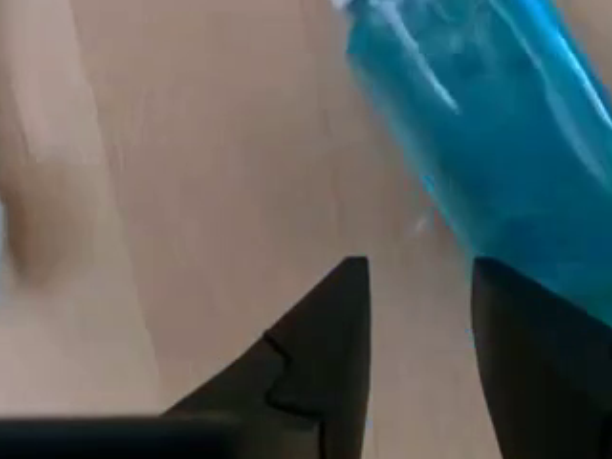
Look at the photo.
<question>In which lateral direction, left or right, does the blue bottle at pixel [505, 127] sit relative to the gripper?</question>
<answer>Right.</answer>
